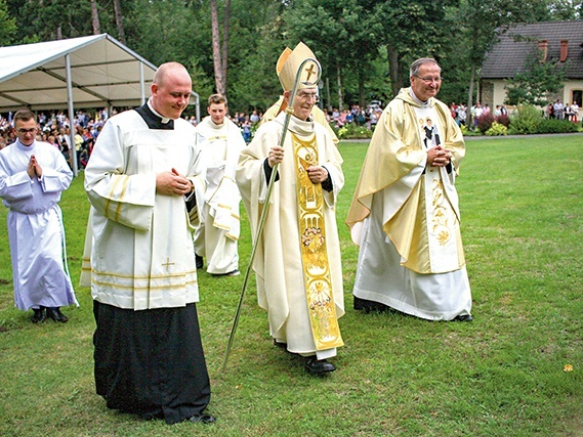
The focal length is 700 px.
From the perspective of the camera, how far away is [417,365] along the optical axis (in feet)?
18.1

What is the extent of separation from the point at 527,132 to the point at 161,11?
34549 millimetres

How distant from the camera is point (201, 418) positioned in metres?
4.70

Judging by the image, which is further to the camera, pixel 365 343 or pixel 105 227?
pixel 365 343

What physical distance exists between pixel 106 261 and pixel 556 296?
456 centimetres

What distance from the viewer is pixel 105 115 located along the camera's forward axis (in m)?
35.3

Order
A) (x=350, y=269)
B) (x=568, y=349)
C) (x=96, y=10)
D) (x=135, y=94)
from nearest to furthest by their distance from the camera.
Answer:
1. (x=568, y=349)
2. (x=350, y=269)
3. (x=135, y=94)
4. (x=96, y=10)

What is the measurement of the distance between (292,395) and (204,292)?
327 centimetres

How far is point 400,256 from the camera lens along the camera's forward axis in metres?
6.93

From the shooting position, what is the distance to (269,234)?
18.0 feet

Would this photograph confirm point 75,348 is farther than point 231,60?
No

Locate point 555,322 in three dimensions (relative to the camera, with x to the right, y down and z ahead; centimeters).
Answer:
(236, 93, 626)

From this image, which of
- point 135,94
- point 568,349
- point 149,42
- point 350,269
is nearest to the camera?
point 568,349

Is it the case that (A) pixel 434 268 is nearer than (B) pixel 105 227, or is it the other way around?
(B) pixel 105 227

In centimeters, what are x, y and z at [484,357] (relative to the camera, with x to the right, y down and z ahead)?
(153, 111, 559)

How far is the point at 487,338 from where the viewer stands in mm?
6074

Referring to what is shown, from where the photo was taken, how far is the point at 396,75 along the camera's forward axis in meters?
36.7

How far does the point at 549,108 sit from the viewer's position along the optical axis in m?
40.9

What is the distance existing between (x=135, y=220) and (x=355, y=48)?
111 ft

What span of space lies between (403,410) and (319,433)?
64 cm

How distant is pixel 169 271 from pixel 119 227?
1.48 feet

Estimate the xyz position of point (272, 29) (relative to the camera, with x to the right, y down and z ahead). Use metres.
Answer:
(-1.23, -11.96, 44.38)

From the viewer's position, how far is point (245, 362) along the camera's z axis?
586 cm
